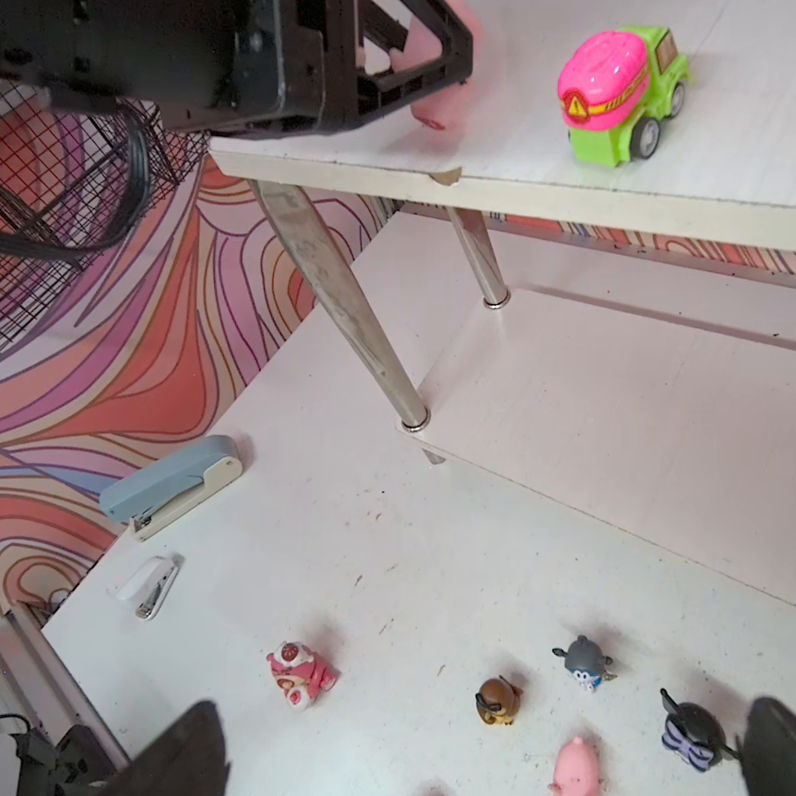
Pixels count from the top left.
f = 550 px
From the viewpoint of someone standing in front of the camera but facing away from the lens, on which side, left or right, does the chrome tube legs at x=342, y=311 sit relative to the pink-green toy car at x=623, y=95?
left
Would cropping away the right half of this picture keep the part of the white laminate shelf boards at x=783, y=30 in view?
no
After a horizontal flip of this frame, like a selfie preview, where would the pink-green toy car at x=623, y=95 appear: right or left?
left
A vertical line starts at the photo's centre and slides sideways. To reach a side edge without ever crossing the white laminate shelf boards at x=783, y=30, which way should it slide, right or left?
left
